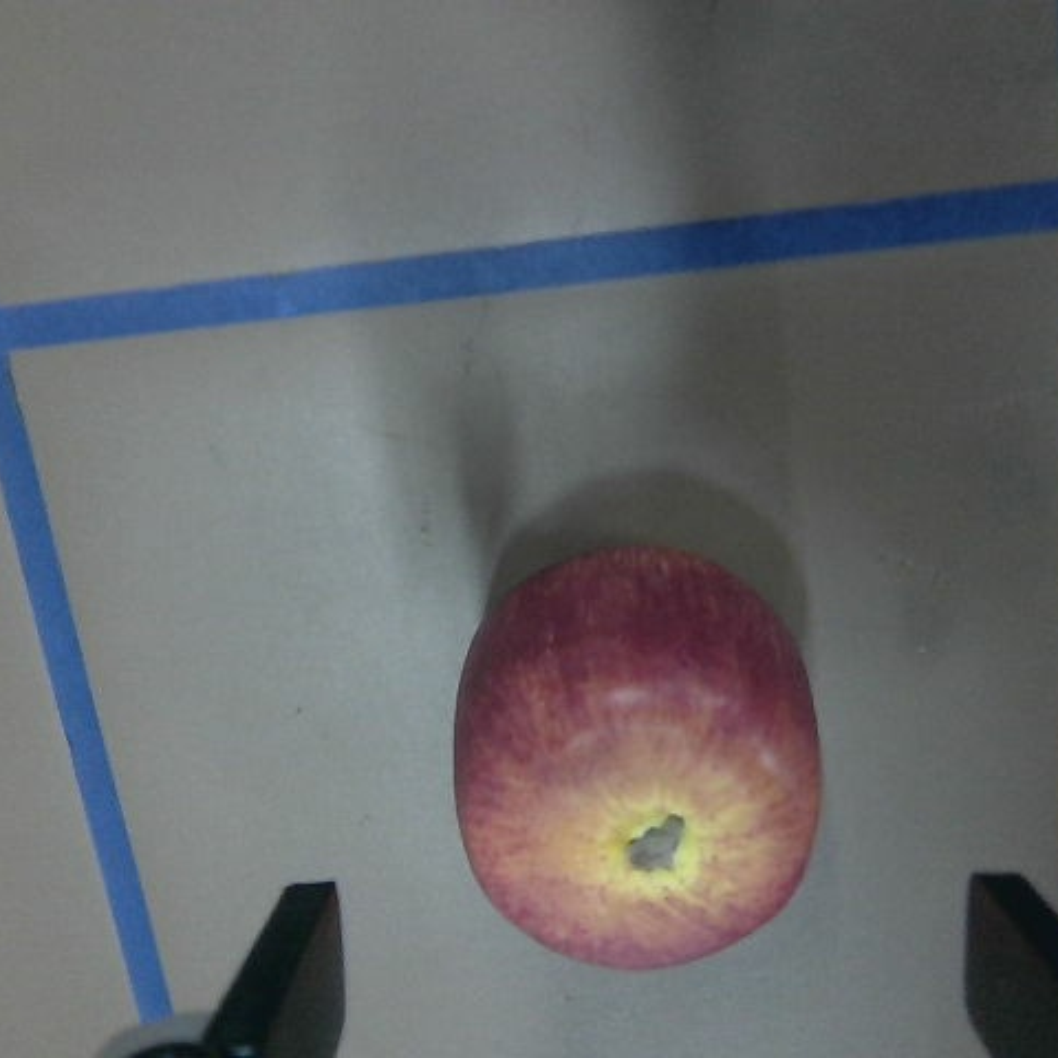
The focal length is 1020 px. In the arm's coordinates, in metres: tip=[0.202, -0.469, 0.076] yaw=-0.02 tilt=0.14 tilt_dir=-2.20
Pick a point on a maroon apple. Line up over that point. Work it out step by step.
Maroon apple: pixel (638, 761)
Where the gripper would land: (648, 842)
Offset right in the picture: about -0.001 m
Offset up in the picture: about 0.014 m
Picture right, in the arm's axes = (cos(yaw), sin(yaw)) = (cos(-0.02), sin(-0.02)) = (1.000, -0.020)
Picture up, in the arm's axes = (-sin(yaw), cos(yaw)) = (0.020, 1.000)
Move = offset right * picture right + offset up * picture up = -0.001 * (1.000, -0.020) + 0.014 * (0.020, 1.000) = (-0.001, 0.014) m
New position = tip + move = (0.202, -0.469) + (-0.001, 0.014) = (0.201, -0.455) m
Length of the move = sqrt((-0.001)^2 + 0.014^2) = 0.014 m
Lined up before moving (within 0.02 m)? 0.014 < 0.02, so yes
